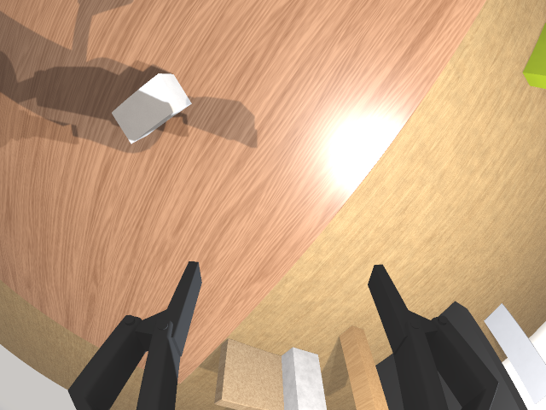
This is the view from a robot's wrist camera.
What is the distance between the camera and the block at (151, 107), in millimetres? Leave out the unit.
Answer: 195
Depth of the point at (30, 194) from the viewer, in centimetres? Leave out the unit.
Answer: 26.3
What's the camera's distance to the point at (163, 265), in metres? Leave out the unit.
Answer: 0.312
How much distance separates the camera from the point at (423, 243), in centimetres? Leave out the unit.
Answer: 122.4
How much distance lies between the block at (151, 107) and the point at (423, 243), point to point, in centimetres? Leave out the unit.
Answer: 138.4
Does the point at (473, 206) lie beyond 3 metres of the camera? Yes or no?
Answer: No.
